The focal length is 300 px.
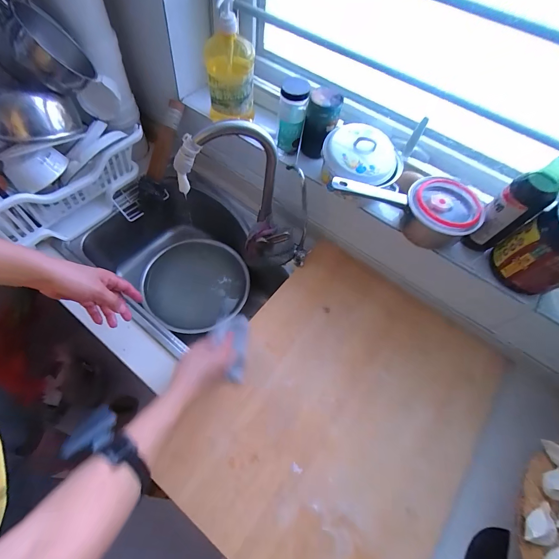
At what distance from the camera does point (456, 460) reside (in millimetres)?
591

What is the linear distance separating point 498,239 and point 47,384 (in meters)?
1.418

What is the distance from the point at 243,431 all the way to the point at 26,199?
671 millimetres

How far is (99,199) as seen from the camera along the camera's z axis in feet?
2.591

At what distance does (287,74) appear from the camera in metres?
0.802

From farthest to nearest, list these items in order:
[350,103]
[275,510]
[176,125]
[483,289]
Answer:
[176,125], [350,103], [483,289], [275,510]

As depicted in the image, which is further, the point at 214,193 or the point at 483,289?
the point at 214,193

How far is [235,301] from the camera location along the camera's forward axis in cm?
97.2

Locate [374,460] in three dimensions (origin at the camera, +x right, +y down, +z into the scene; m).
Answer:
(0.173, 0.336, 0.580)

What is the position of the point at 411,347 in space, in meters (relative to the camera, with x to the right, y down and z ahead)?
(0.277, 0.146, 0.675)

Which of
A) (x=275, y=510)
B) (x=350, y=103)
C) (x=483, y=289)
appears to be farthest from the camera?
(x=350, y=103)

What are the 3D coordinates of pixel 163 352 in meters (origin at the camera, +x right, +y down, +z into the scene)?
(-0.257, 0.161, 0.647)

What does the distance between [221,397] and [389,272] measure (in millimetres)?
475

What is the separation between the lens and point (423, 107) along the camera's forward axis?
830 mm

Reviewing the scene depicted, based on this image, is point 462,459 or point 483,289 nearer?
point 462,459

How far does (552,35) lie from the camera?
0.459m

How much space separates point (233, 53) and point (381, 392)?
80.1cm

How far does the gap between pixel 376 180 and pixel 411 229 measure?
4.75 inches

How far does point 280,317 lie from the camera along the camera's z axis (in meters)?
0.698

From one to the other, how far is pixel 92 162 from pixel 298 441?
76.5 centimetres

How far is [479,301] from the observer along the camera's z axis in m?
0.671

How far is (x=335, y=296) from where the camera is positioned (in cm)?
72.5
